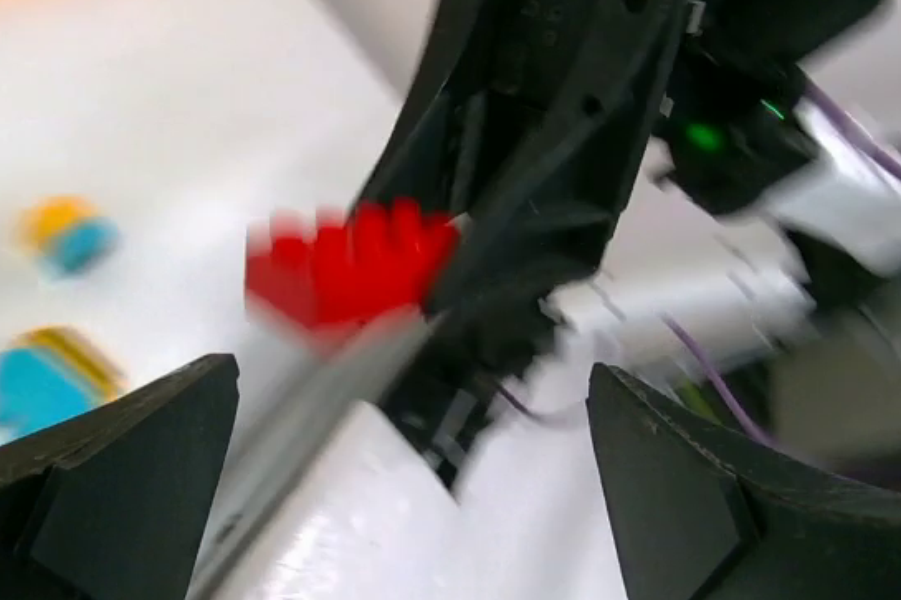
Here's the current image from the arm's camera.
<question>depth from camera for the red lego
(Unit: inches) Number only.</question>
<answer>7.1</answer>
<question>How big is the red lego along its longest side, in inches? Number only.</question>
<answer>2.4</answer>
